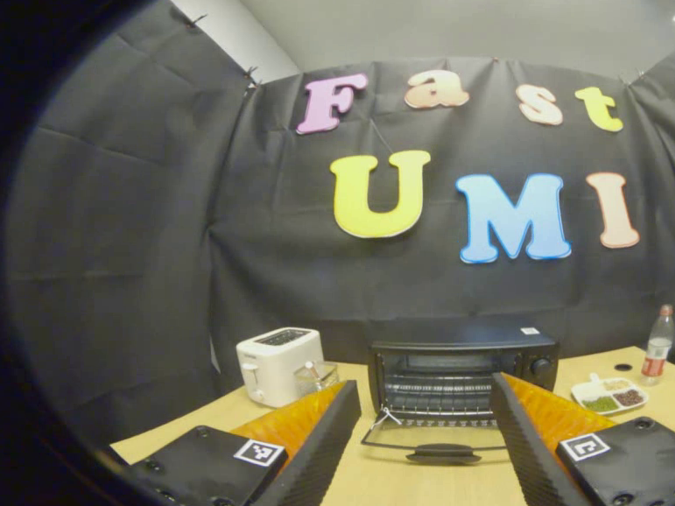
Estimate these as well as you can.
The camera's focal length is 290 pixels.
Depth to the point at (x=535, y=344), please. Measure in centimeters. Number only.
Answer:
37.4
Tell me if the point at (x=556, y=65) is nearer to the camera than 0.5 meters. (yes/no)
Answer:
No
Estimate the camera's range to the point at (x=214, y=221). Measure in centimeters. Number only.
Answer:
107.1
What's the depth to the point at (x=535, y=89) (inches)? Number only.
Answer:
30.7
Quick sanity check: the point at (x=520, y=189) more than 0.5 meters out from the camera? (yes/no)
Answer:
Yes
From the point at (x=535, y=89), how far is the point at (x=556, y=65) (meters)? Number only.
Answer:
0.470
